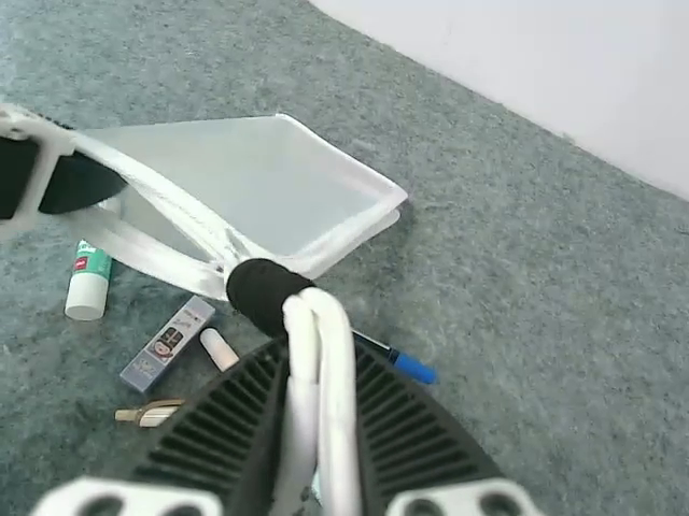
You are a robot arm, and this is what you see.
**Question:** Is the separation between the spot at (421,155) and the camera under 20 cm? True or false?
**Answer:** false

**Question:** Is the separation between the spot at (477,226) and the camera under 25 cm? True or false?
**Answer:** false

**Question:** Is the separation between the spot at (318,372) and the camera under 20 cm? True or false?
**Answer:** true

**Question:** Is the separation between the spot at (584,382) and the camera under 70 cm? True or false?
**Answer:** true

